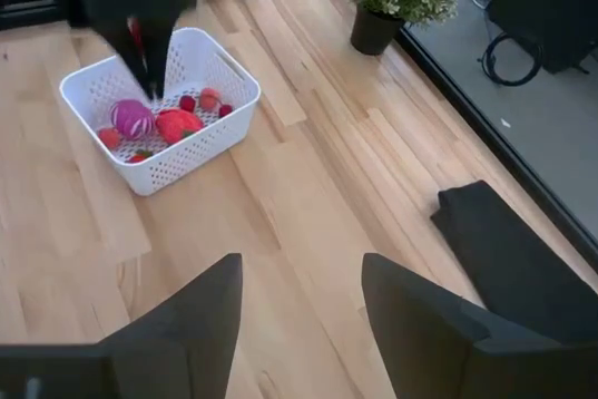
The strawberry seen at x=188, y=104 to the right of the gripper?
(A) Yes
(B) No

(B)

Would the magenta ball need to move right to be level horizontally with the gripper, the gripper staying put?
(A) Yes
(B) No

(A)

